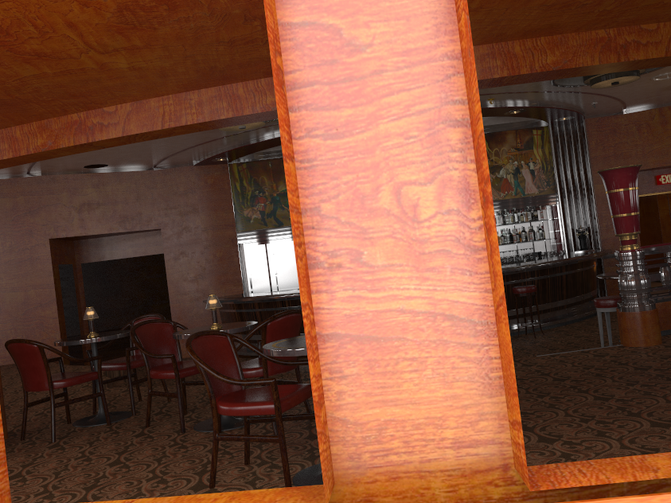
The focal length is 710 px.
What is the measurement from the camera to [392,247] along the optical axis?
1656 mm

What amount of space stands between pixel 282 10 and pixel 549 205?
1303 centimetres

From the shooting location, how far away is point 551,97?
1122 cm

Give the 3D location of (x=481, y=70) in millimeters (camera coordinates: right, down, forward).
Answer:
(839, -1044, 4087)

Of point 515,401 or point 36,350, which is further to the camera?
point 36,350

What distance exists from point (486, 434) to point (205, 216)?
11.9m

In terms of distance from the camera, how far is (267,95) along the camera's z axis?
4188 millimetres

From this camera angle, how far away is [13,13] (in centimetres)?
274

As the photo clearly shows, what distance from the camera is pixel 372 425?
1.66 meters

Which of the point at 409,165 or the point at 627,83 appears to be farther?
the point at 627,83

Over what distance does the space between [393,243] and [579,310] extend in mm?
11115

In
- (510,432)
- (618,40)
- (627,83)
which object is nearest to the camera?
(510,432)

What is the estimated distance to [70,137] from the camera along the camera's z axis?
4454 millimetres

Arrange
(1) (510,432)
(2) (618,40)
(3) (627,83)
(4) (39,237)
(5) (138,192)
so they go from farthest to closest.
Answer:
1. (5) (138,192)
2. (4) (39,237)
3. (3) (627,83)
4. (2) (618,40)
5. (1) (510,432)

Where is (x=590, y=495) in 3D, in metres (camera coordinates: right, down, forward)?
(0.58, 0.56, 1.63)

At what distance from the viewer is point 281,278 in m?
13.7

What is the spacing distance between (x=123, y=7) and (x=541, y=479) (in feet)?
7.71

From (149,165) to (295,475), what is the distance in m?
9.95

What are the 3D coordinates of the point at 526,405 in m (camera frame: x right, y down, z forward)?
(1.27, 1.03, 4.75)

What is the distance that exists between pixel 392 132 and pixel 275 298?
961cm

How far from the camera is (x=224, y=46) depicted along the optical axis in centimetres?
349

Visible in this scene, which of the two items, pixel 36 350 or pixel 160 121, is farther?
pixel 36 350

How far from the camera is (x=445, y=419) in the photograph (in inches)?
64.9
